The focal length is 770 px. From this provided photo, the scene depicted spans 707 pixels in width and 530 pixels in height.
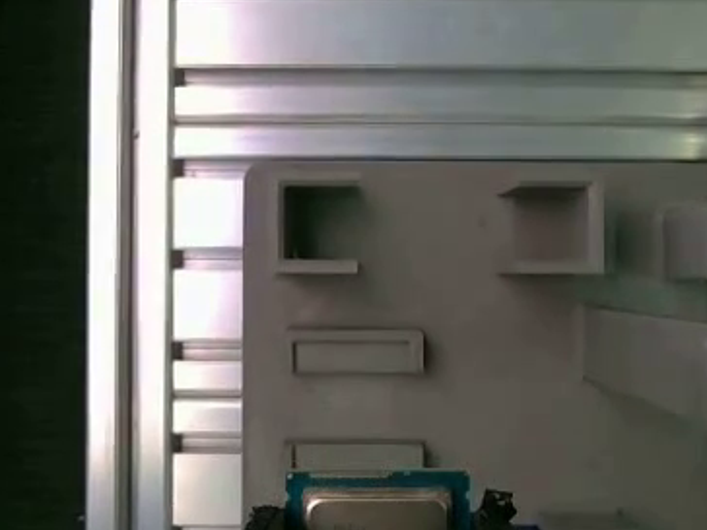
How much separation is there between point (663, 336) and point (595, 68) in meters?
0.143

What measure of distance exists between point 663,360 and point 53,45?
114.3 cm

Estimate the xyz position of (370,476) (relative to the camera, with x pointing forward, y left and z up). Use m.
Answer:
(0.158, -0.003, -0.043)

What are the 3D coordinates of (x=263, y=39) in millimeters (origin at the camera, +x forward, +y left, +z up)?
(336, 40, 100)

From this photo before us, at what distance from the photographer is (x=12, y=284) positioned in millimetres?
1173

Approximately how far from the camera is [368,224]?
33.1 cm

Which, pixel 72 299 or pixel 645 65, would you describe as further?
pixel 72 299

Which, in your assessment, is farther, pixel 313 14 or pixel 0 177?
pixel 0 177

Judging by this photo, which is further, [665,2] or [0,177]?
[0,177]

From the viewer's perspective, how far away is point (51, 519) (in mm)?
1174

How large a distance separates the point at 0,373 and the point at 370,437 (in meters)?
1.009

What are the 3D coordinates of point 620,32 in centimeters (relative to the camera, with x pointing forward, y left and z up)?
(34.0, -11.9, 10.4)

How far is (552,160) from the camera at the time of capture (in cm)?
34.1

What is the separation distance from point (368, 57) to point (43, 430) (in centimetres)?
102.3

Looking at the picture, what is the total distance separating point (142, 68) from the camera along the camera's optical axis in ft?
1.100

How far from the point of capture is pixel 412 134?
338 mm

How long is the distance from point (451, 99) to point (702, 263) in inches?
4.83

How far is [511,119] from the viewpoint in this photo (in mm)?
340

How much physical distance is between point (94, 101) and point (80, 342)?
0.916 m

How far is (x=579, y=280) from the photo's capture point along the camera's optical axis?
0.333 m

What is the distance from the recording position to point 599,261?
29.4cm
